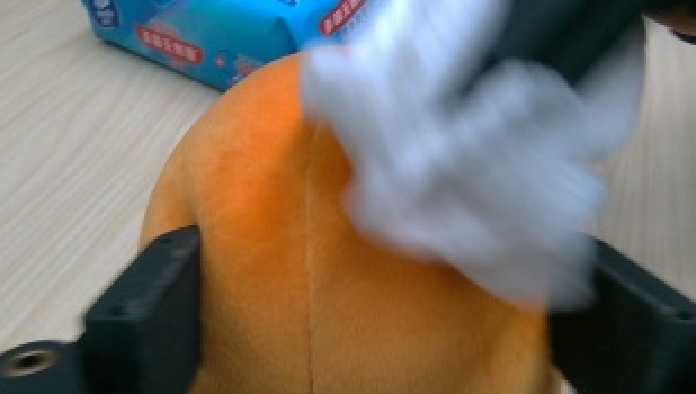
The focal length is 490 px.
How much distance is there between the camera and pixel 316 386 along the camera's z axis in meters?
0.075

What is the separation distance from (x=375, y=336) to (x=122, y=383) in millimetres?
37

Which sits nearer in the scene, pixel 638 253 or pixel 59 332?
pixel 59 332

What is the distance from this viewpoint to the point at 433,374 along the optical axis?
77 mm

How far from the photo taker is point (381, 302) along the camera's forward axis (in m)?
0.077

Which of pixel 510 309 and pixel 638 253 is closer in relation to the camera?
pixel 510 309

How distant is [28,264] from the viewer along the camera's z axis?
21.3 centimetres

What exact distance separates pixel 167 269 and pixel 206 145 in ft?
0.084

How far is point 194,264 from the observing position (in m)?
0.081

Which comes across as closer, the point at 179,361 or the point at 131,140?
the point at 179,361

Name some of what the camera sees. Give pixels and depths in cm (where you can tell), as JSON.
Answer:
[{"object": "orange plush ball", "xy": [302, 334], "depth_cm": 7.6}, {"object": "wipe", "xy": [469, 178]}]

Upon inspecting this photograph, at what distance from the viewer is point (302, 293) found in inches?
3.02

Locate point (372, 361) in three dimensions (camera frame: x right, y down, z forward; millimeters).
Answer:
(4, 26, 76)

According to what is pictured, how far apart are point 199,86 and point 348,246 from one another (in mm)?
264

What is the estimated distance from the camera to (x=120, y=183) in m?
0.250

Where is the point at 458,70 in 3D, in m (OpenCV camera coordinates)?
(0.015, -0.017, 0.067)

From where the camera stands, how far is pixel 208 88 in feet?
1.015

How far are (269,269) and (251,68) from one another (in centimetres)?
21.4
